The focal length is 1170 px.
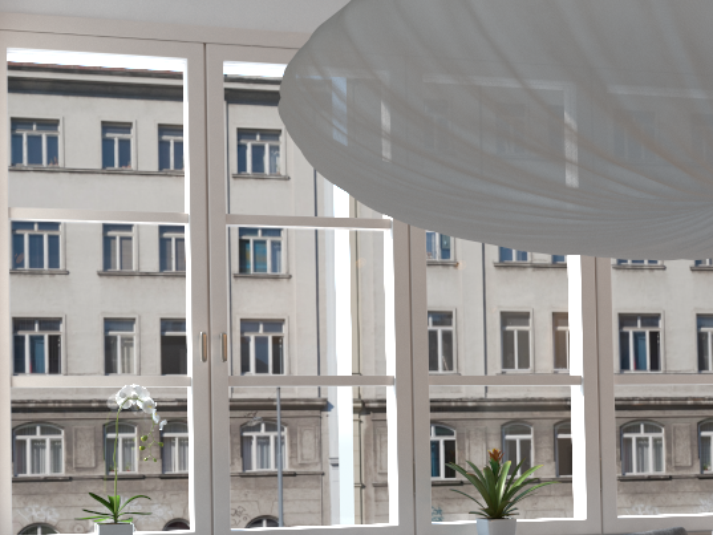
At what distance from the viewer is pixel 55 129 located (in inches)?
2375

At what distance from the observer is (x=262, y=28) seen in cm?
401

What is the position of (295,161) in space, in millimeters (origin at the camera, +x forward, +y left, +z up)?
(59320, 3060, 5193)

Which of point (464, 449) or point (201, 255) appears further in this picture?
point (464, 449)

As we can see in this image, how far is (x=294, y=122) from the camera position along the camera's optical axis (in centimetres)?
167

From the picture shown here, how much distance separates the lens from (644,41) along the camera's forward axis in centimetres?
119

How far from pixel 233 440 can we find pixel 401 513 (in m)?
54.6

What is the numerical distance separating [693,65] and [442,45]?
256 mm

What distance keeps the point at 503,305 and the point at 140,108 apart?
69.1 feet

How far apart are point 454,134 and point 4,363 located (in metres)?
2.53

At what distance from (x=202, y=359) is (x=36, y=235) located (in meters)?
58.3

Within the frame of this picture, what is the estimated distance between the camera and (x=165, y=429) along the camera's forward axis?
5807 cm

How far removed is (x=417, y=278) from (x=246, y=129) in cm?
5646

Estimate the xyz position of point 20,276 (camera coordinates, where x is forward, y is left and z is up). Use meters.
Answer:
(59.55, 17.14, -0.45)

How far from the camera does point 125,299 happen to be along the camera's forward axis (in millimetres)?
59302

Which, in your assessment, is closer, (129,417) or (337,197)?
(337,197)

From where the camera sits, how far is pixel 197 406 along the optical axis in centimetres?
374

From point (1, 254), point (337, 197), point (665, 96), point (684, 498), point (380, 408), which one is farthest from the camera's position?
point (380, 408)

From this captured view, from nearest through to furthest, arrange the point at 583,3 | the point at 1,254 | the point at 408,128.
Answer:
the point at 583,3
the point at 408,128
the point at 1,254

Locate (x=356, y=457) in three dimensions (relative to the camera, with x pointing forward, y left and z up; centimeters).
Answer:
(5444, -1, -887)

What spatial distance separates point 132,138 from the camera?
6016cm

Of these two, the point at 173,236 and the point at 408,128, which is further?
the point at 173,236

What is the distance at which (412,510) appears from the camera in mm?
3888
